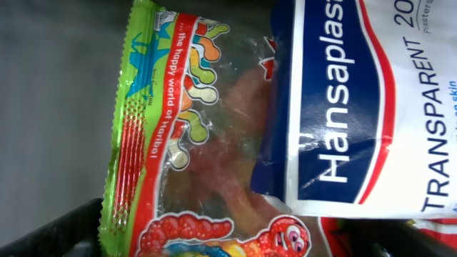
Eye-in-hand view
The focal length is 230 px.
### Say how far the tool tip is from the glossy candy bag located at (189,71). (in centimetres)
roughly 5.9cm

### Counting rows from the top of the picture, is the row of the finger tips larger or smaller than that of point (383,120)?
larger

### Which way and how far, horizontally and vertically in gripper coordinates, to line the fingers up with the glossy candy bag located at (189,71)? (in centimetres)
left: 1.5cm, up: 5.2cm

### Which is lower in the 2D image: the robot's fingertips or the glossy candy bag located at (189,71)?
the robot's fingertips

